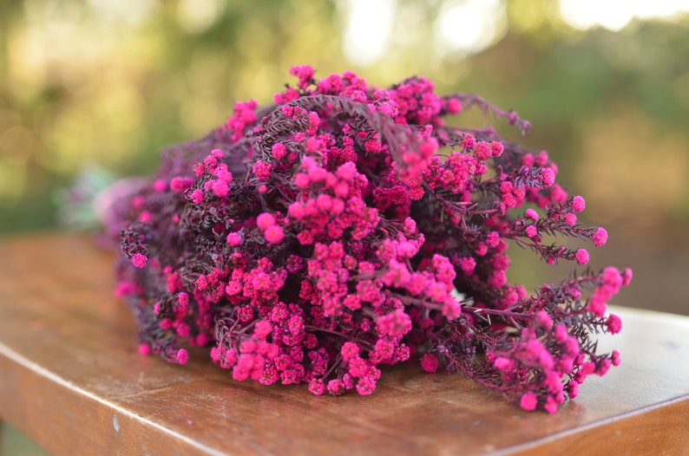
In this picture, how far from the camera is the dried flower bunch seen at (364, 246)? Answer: about 45.5 cm
